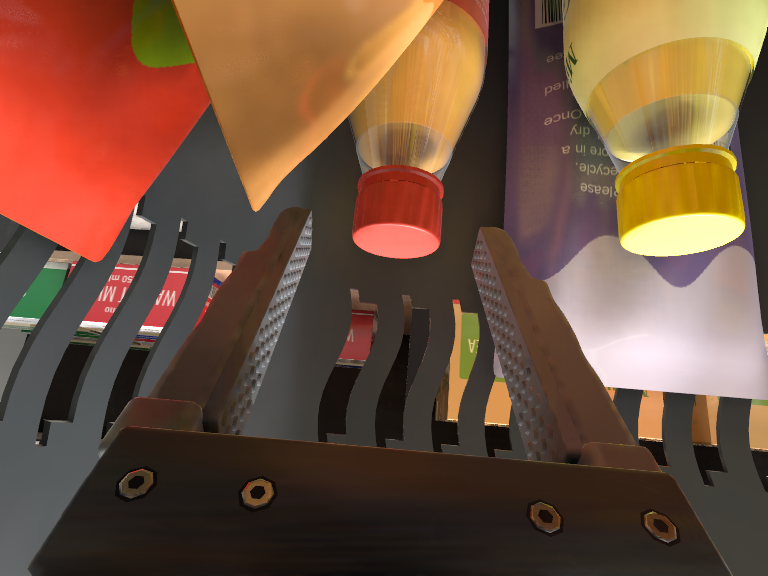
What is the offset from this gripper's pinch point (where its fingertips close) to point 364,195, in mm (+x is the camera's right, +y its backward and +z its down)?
(-11, 10, -14)

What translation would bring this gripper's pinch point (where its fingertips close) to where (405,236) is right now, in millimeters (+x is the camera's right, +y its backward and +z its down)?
(4, 12, 1)

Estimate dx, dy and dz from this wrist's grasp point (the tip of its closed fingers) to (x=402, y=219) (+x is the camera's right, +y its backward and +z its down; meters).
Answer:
(0.002, 0.019, -0.004)

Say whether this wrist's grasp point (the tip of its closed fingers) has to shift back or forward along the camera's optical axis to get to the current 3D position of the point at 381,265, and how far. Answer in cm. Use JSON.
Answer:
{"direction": "forward", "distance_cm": 6.6}

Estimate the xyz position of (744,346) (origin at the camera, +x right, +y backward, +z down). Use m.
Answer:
(0.149, -0.180, 0.024)

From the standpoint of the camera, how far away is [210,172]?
0.560 ft

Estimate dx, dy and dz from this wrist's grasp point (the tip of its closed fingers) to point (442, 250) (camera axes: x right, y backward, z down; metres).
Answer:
(0.028, -0.069, -0.001)

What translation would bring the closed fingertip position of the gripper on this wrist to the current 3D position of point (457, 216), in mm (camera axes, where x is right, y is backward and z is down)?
(37, -73, -20)

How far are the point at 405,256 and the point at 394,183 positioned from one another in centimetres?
3.3

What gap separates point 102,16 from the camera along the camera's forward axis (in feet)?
0.272

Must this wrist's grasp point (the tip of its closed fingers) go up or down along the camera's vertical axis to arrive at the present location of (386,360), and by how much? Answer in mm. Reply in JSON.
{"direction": "down", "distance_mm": 56}

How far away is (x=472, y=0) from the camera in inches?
6.53

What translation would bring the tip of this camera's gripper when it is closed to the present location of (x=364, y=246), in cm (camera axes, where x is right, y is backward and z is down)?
(-1.1, -0.1, 0.3)

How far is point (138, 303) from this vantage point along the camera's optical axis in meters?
0.147

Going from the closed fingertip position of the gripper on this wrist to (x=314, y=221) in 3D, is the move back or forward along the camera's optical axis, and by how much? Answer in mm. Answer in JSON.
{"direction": "forward", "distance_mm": 58}

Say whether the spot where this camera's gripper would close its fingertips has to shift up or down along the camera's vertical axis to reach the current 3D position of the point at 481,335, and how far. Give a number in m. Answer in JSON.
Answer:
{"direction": "down", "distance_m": 0.044}

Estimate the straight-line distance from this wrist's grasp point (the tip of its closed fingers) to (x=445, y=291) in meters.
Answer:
0.073

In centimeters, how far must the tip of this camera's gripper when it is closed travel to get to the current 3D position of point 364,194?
2.1

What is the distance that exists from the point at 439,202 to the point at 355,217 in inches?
1.23
